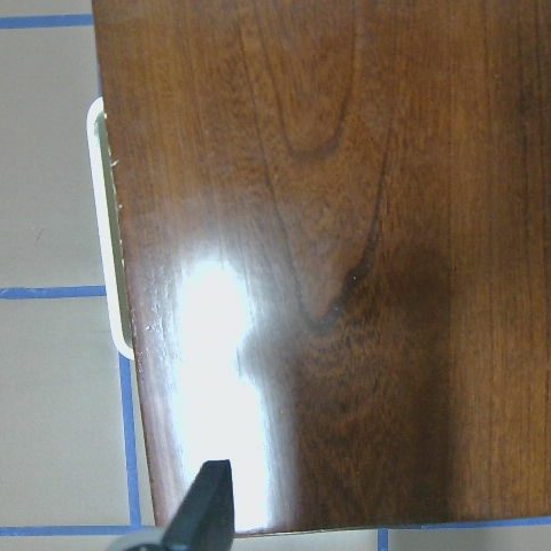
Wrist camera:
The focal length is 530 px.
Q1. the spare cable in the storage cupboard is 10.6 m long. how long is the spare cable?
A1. 10.6 m

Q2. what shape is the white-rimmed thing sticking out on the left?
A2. the part that shows is long and narrow with rounded corners.

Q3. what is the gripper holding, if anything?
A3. nothing that can be seen

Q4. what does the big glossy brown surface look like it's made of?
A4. it looks like polished wood with a visible grain.

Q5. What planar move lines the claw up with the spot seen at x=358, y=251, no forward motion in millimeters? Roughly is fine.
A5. 9mm to the left and 57mm up, then it's aligned.

